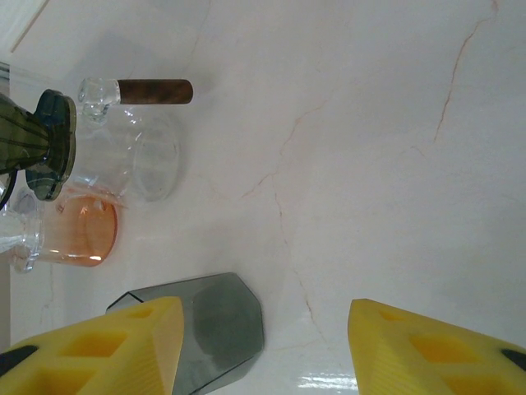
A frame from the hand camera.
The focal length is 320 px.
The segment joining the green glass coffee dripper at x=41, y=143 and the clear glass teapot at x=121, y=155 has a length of 7.3 cm.
